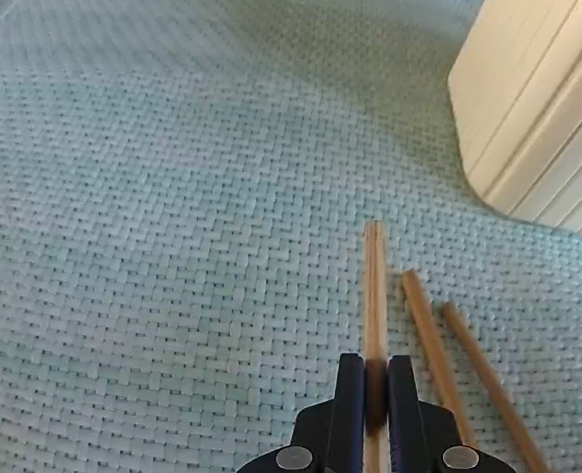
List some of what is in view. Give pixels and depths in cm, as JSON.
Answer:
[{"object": "woven blue-green mat", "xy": [117, 178], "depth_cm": 19.1}]

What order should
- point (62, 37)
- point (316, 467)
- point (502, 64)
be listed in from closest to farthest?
point (316, 467) → point (502, 64) → point (62, 37)

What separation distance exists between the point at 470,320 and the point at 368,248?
0.063m

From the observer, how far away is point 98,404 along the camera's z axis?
0.455 ft

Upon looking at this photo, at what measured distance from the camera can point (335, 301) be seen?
0.560 ft

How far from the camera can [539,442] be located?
0.144m

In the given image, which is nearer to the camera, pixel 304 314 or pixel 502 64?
pixel 304 314

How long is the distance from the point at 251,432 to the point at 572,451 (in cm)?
12.7

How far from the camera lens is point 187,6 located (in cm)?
27.5

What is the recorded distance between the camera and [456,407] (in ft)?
0.484

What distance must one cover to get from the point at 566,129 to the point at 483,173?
51 mm

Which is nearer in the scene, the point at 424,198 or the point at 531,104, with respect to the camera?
the point at 531,104

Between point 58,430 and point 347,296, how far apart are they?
0.119 metres

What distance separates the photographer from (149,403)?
0.466 ft

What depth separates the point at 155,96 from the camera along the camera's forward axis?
22.1cm

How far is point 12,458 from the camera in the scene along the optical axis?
12.3 centimetres

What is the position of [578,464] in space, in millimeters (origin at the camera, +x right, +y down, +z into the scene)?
(112, 93, 139)

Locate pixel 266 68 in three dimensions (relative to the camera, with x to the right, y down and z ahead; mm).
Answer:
(-16, -94, 244)
